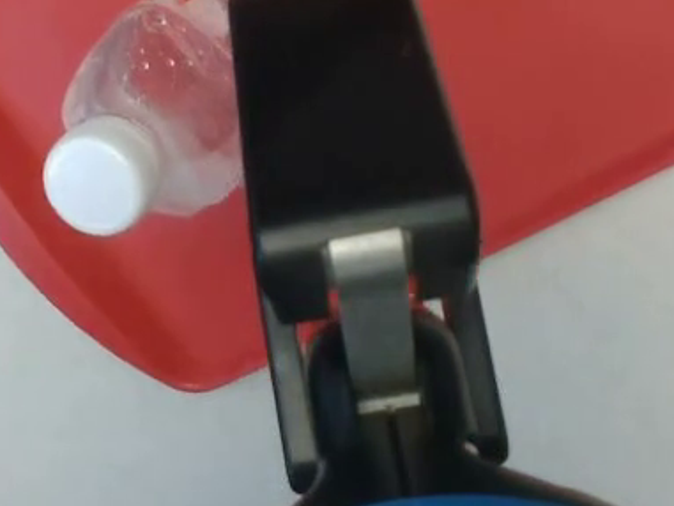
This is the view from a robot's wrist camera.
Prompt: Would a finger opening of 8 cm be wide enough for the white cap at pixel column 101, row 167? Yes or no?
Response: yes

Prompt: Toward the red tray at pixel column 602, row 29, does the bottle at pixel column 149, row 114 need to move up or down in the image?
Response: up

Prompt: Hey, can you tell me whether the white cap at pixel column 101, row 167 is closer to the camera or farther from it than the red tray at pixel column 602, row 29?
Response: closer

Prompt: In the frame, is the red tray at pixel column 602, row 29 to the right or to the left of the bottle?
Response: right

